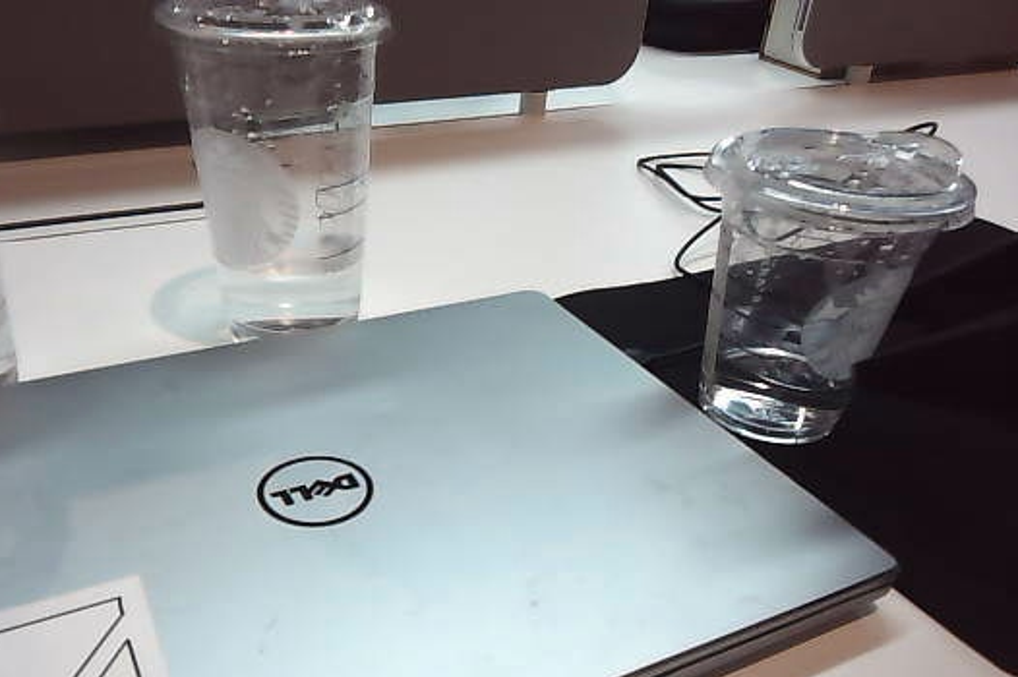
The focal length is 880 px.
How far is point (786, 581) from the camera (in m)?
0.283
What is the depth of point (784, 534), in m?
0.302
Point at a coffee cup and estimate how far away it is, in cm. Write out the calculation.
Position in the image: (815, 291)
Endpoints: (833, 428), (843, 130)
Apparent size = sqrt((843 - 833)^2 + (428 - 130)^2) = 298 px
Physical size: about 12.0 cm
Depth = focal length * physical size / apparent size = 880 * 12.0 / 298 = 35.4 cm
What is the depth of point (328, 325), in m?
0.422
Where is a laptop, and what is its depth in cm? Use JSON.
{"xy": [382, 525], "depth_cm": 29.6}
